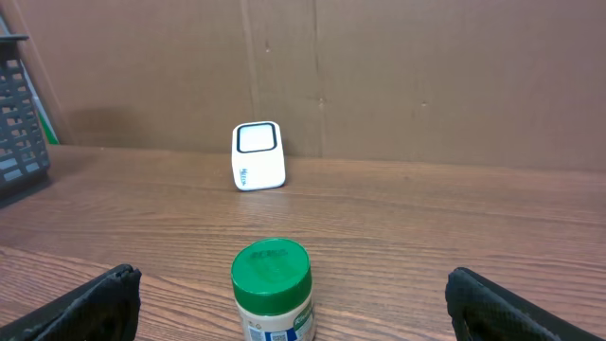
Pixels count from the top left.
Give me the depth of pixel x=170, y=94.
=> 715 millimetres
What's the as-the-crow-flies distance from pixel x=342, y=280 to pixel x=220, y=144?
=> 494 millimetres
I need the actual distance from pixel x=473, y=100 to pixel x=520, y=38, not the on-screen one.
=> 109 millimetres
